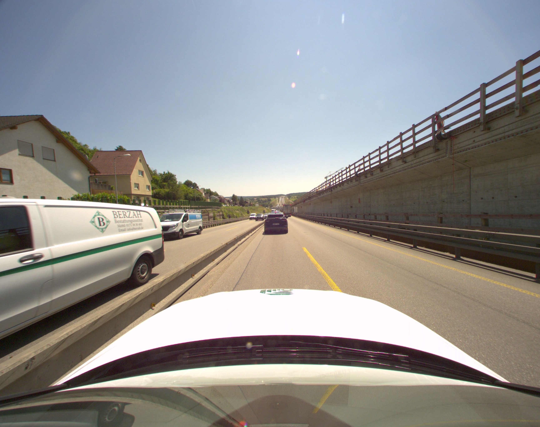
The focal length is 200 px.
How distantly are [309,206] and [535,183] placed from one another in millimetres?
51164

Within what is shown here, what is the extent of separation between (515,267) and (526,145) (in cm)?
446

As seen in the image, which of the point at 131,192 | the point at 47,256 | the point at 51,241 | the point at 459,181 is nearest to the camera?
the point at 47,256

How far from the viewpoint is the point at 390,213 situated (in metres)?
13.5

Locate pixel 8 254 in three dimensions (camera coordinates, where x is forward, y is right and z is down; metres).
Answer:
(2.40, -3.15, 0.50)

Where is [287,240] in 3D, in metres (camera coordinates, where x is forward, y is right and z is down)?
(11.07, 0.75, 1.55)

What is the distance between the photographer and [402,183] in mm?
14387

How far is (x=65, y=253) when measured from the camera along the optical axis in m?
2.94

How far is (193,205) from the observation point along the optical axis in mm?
27277

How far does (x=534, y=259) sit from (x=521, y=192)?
202 inches

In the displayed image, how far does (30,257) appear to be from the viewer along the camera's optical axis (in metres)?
2.55

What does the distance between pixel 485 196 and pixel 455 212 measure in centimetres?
165

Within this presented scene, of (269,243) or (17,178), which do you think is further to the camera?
(17,178)

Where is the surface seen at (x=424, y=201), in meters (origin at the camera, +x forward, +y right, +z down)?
(12.49, 9.28, -0.66)

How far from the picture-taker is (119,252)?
12.8 ft

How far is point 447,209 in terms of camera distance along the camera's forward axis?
1074cm

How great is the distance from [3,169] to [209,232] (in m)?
18.2

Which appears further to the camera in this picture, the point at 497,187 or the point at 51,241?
the point at 497,187

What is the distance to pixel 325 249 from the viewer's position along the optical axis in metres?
8.29

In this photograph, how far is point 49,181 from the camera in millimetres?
21150

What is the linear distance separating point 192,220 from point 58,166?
18881 mm

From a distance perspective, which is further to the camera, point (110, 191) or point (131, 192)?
point (131, 192)

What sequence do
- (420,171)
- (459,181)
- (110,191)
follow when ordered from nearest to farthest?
1. (459,181)
2. (420,171)
3. (110,191)
